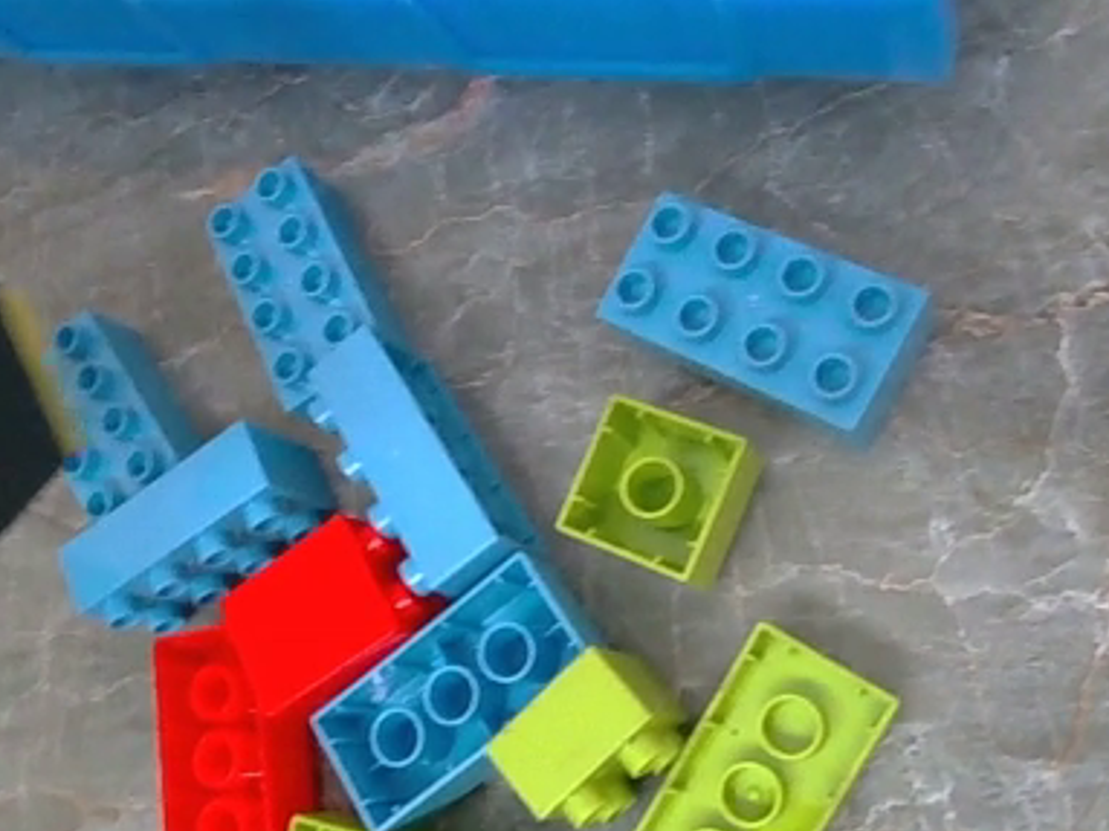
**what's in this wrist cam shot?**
Blue, red and lime green toy building bricks scattered on a grey marbled surface, with a blue plastic edge along the top.

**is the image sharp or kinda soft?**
a bit soft, low detail

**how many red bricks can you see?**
two

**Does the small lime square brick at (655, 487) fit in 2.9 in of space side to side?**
yes

